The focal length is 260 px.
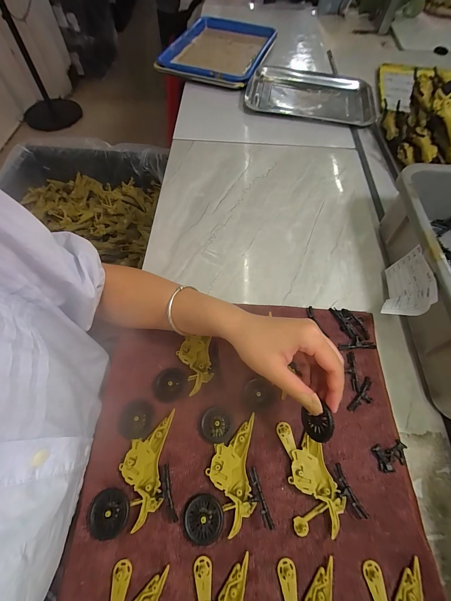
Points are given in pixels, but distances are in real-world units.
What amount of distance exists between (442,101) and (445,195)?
0.156m

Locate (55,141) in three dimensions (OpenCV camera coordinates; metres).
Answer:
(-0.457, -0.426, 0.698)

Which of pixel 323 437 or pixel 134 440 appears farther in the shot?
pixel 134 440

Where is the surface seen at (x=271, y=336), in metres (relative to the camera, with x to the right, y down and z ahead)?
(0.042, 0.033, 0.237)

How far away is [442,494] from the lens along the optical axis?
275mm

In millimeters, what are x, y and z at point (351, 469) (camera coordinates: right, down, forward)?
(136, 181, 279)

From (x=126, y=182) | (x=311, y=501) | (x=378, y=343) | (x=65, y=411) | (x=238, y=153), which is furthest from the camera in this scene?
(x=126, y=182)

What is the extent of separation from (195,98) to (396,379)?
79.4cm

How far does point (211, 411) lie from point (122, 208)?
2.120 ft

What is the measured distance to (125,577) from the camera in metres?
0.234

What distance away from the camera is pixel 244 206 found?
1.553ft

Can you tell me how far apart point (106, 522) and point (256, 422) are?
0.569 ft

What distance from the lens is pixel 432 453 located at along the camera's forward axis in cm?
29.3

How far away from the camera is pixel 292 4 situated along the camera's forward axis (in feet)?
2.893

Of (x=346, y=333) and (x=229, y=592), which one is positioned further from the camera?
(x=346, y=333)

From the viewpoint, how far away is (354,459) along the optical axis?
0.284 metres

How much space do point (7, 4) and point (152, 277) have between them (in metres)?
2.134

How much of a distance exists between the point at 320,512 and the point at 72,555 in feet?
0.776

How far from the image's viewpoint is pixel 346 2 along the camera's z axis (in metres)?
0.817

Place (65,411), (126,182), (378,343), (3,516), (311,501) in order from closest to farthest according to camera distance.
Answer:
(3,516), (65,411), (311,501), (378,343), (126,182)

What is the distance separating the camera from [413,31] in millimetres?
843

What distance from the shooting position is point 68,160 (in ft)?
2.301
